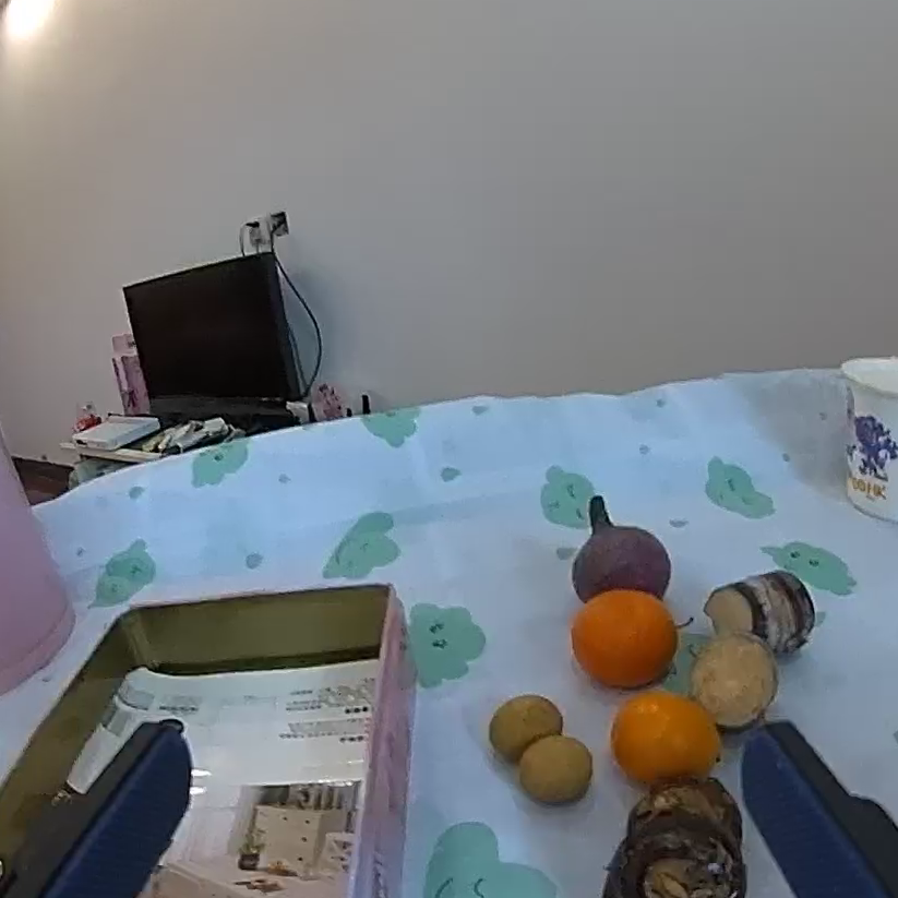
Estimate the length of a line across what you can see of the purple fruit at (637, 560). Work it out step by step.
Real span ~ 4.7 cm
Opposite edges: (580, 546), (671, 569)
Span in pixels = sqrt((671 - 580)**2 + (569 - 546)**2) = 94 px
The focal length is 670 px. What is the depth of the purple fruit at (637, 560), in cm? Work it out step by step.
Depth = focal length * real span / span in pixels = 670 * 4.7 / 94 = 33.5 cm
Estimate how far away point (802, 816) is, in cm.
8.2
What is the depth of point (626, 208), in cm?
125.8
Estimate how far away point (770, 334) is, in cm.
122.0
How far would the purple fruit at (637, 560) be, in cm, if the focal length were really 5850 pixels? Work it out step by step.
Depth = focal length * real span / span in pixels = 5850 * 4.7 / 94 = 292.5 cm
